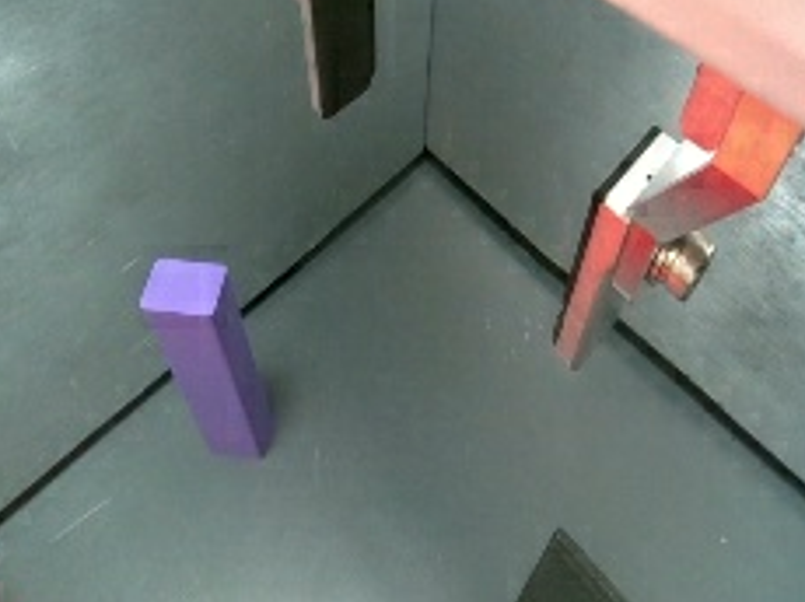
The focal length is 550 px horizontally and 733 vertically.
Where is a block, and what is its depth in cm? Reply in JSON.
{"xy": [190, 309], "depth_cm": 22.5}
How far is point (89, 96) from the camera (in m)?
0.293
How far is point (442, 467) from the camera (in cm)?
30.3
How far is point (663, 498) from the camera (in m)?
0.294
